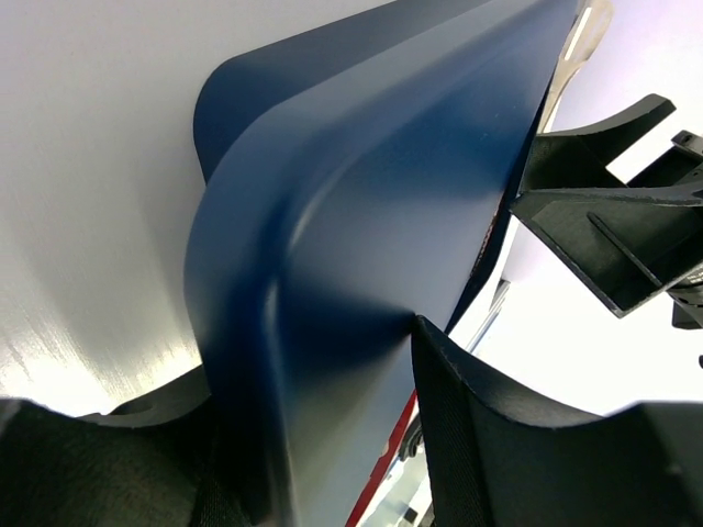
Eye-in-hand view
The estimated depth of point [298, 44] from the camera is 14.3 cm.
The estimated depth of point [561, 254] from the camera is 21.5 cm.
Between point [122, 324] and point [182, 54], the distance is 8.6 cm.
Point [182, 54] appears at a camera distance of 12.0 cm.
